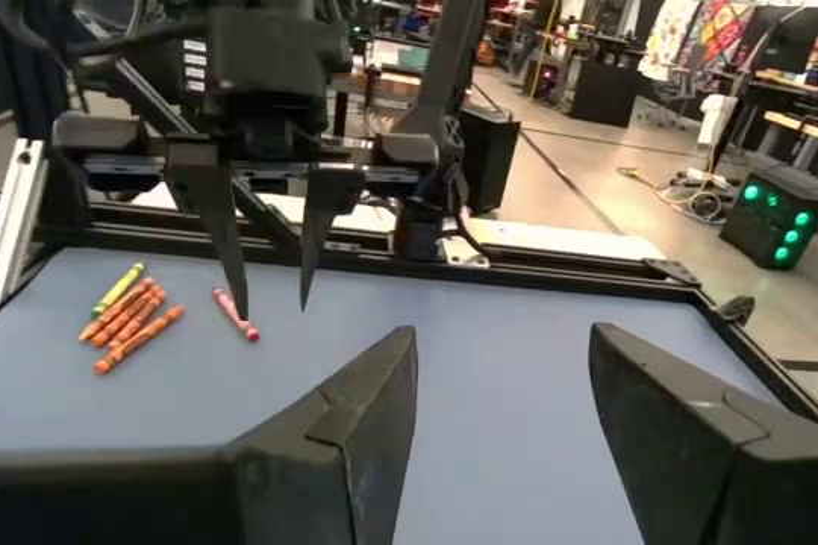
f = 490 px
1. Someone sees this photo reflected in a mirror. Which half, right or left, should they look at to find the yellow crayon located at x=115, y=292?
Right
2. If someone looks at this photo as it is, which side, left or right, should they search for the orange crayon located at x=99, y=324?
Left
